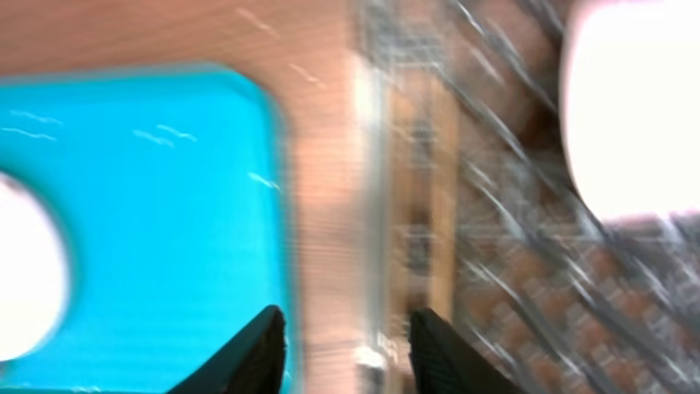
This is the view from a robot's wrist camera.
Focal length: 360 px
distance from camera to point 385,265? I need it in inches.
about 11.3 in
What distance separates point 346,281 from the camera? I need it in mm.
about 297 mm
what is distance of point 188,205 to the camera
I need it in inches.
about 11.8 in
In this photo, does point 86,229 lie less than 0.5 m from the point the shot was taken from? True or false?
true
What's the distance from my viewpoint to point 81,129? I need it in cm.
about 30.2 cm
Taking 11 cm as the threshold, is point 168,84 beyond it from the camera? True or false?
true
